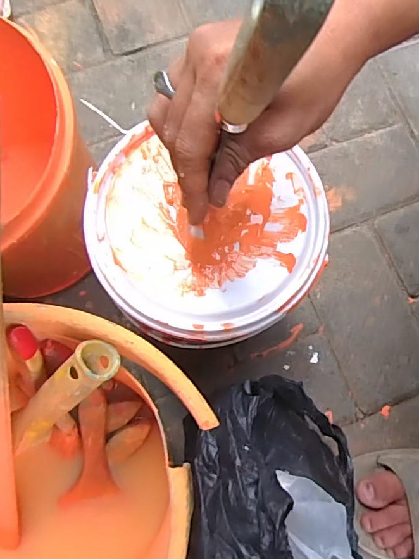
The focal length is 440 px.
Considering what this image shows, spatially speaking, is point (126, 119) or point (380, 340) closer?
point (380, 340)

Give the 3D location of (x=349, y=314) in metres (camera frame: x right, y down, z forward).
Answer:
(0.160, 0.040, 0.492)

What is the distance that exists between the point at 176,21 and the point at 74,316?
0.484m

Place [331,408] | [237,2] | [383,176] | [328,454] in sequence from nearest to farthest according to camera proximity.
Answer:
1. [328,454]
2. [331,408]
3. [383,176]
4. [237,2]

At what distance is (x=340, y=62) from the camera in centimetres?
21.6

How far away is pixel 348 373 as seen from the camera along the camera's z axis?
1.583 feet

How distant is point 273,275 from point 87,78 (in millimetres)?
421

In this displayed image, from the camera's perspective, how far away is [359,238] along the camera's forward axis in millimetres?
520

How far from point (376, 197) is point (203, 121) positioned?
1.258 ft

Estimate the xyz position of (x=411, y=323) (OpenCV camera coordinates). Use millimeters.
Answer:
(235, 51, 500)

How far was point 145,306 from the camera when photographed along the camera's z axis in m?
0.313

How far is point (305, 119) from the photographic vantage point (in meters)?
0.226

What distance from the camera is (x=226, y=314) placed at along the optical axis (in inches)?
12.22

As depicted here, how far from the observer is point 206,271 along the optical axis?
0.318 m

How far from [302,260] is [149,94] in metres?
0.355

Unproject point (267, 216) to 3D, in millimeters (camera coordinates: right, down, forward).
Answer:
(44, -47, 327)

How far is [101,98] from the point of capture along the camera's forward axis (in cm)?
56.1

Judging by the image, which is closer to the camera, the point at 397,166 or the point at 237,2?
the point at 397,166

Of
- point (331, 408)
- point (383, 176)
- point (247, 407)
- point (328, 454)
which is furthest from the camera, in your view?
point (383, 176)

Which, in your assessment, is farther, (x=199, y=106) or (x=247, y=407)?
(x=247, y=407)

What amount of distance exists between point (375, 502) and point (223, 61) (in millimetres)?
420

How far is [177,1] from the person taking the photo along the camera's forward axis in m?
0.602

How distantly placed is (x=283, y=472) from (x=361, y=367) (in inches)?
5.64
